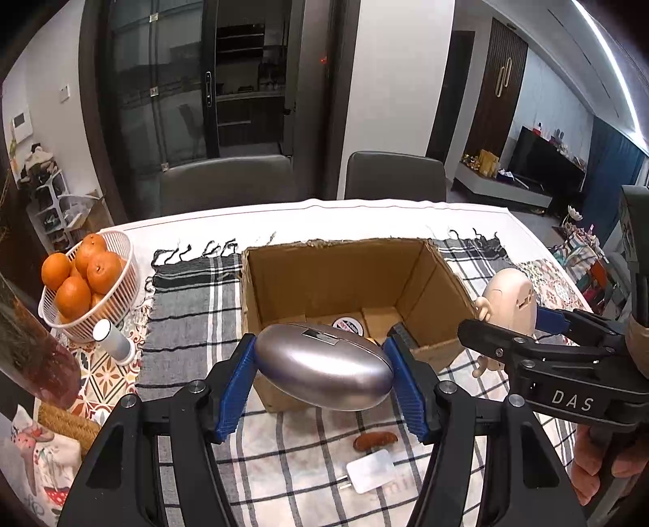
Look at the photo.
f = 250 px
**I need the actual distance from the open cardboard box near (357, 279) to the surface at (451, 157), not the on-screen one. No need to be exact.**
117in.

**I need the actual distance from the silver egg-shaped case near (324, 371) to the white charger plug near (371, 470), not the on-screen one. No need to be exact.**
9in.

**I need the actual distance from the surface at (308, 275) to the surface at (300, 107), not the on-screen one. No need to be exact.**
56in.

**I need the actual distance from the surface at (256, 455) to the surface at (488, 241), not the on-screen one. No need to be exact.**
29in.

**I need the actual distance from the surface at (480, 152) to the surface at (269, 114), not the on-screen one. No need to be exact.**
101in.

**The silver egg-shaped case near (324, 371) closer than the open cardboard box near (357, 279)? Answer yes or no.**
Yes.

